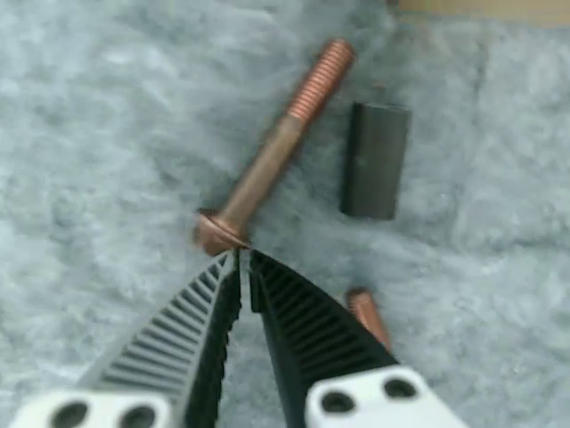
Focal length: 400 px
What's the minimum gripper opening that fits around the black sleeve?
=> 19 mm.
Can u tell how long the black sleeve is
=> 37 mm.
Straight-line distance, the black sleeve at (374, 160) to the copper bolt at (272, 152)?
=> 33 mm.
